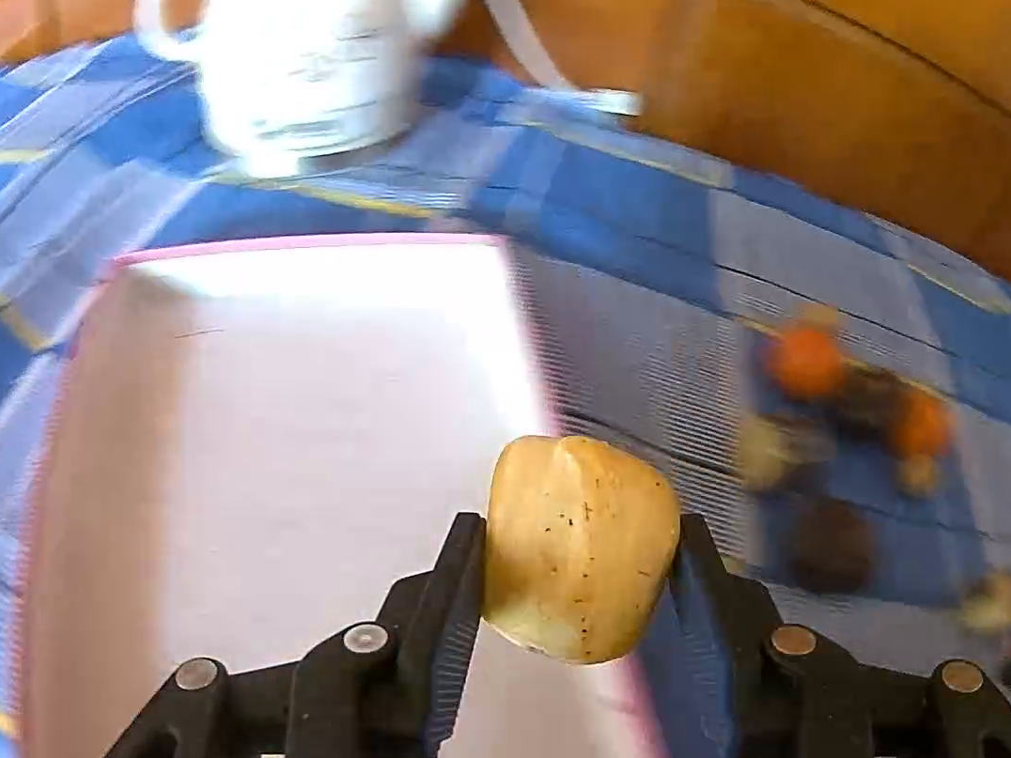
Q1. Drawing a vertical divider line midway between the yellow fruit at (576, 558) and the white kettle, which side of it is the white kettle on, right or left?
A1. left

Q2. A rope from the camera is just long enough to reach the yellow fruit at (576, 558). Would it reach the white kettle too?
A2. no

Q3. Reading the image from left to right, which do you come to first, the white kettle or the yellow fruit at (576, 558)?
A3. the white kettle

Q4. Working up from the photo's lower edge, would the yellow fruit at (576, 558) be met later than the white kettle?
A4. no

